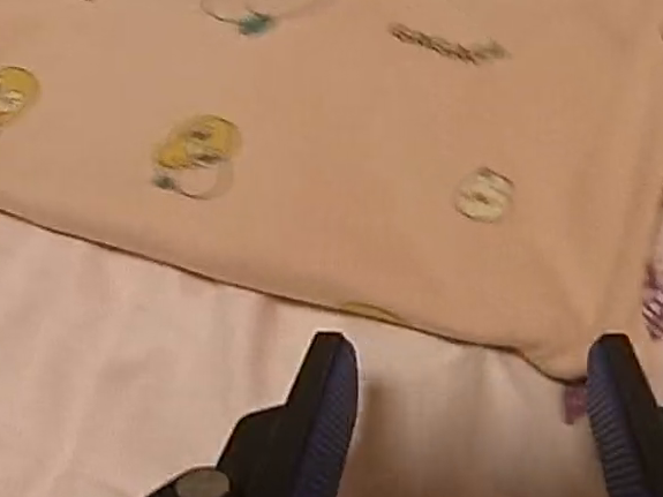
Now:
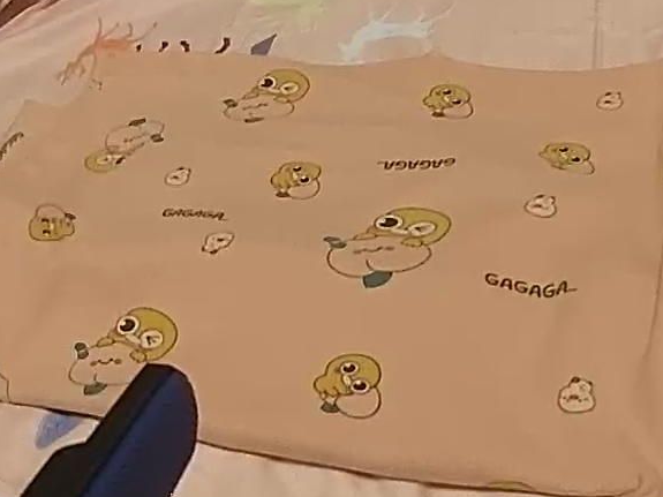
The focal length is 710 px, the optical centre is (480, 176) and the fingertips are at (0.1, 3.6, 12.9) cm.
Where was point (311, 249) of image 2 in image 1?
out of view
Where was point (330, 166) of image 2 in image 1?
out of view
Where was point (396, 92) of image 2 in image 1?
out of view
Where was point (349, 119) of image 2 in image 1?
out of view
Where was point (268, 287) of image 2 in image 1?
[135, 37]
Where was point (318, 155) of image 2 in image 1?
out of view
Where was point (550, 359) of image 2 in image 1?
[456, 140]
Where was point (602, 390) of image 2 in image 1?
[521, 192]
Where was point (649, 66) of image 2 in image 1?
out of view
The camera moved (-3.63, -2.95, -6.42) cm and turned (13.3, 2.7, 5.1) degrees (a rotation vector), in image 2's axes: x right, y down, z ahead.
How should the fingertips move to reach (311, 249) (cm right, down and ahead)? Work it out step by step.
Same point in image 1: out of view, so can't triangulate
Depth ≈ 27.4 cm
Right of the camera = (x − centre x) × depth / focal length = (311 − 480) × 27.4 / 710 = -6.5 cm
Down from the camera = (y − centre y) × depth / focal length = (249 − 176) × 27.4 / 710 = 2.8 cm
From the fingertips = (right, down, depth) − fingertips = (-6.5, 2.8, 27.4) − (0.1, 3.6, 12.9) = (-6.6, -0.8, 14.5) cm
If I closed now, would that point be between the fingertips? no
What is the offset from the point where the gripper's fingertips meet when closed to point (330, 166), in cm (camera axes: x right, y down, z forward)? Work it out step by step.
Same point in image 1: out of view, so can't triangulate
Depth ≈ 32.2 cm
Right of the camera = (x − centre x) × depth / focal length = (330 − 480) × 32.2 / 710 = -6.8 cm
Down from the camera = (y − centre y) × depth / focal length = (166 − 176) × 32.2 / 710 = -0.5 cm
From the fingertips = (right, down, depth) − fingertips = (-6.8, -0.5, 32.2) − (0.1, 3.6, 12.9) = (-6.9, -4.1, 19.3) cm
If I closed now, would that point be between the fingertips? no
